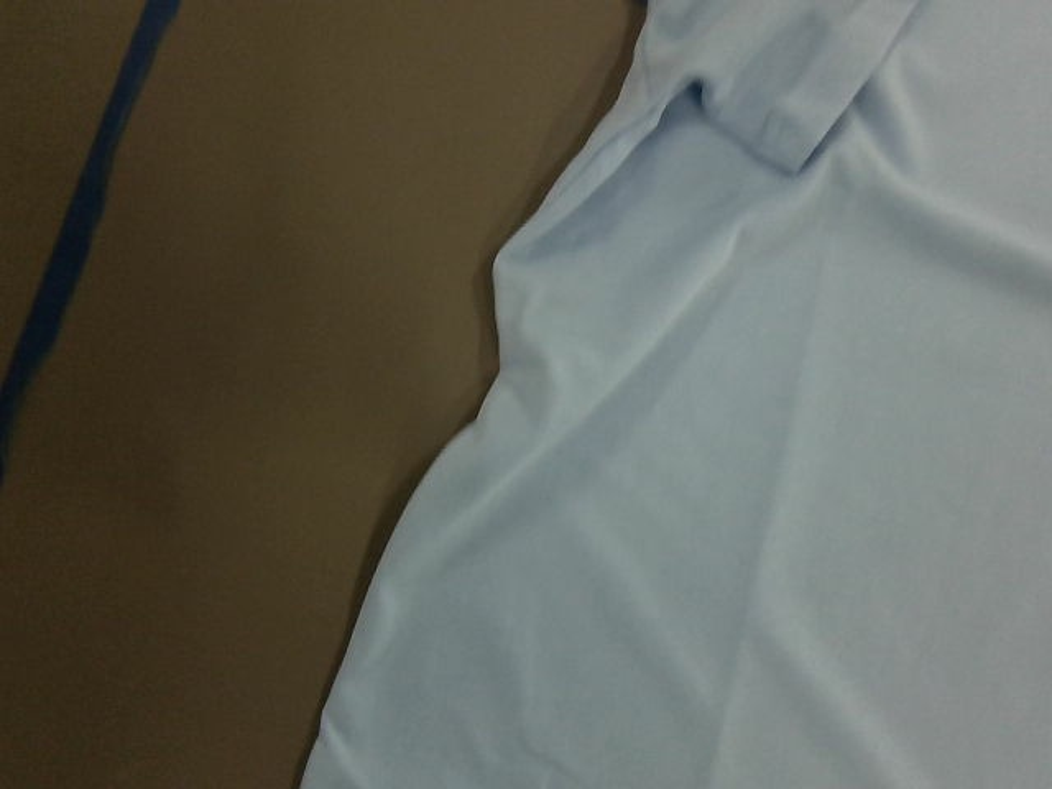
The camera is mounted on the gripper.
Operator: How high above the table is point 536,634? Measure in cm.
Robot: ~0.0cm
